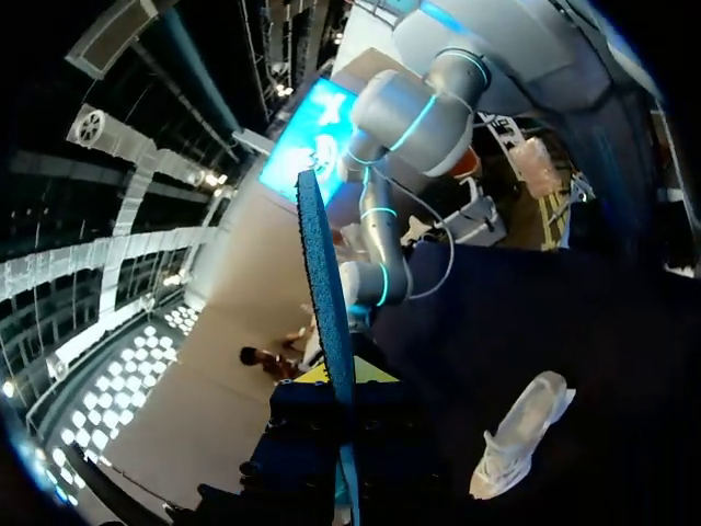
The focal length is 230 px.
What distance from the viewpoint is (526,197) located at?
4.570ft

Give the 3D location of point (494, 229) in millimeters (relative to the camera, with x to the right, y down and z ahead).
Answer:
(1049, -280, 1416)

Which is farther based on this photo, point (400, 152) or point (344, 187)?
point (344, 187)

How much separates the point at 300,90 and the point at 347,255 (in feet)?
22.590

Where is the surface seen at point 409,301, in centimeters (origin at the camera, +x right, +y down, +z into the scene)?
(24.6, 13.6, 91.9)

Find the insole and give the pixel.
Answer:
(323, 297)

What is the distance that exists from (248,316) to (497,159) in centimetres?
328.7

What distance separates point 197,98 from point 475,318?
579.5 cm

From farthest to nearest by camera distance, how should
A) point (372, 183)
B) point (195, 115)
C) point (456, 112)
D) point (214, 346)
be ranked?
point (195, 115), point (214, 346), point (372, 183), point (456, 112)

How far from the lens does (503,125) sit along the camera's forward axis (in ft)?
3.827

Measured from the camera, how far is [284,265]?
2317 mm

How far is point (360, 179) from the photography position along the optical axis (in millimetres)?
570

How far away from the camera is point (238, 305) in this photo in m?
2.419

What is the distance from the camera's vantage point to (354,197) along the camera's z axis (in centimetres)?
204.4

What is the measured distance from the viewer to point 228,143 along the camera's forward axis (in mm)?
5324

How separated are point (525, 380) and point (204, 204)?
7.731 m

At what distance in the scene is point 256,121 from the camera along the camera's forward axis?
554.2 centimetres

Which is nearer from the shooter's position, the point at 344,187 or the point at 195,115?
the point at 344,187
